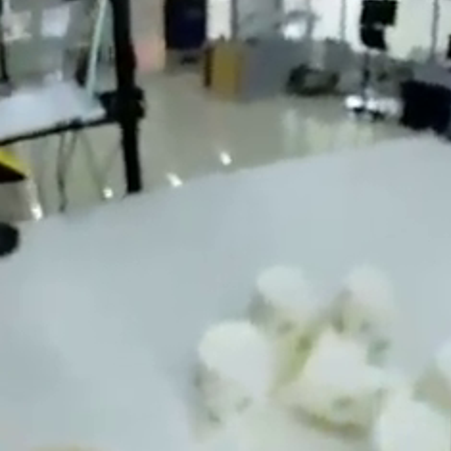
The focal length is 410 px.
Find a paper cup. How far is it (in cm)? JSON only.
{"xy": [237, 363], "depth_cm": 24.8}
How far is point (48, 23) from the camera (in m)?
4.72
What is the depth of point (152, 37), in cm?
513.0
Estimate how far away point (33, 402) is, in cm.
30.4
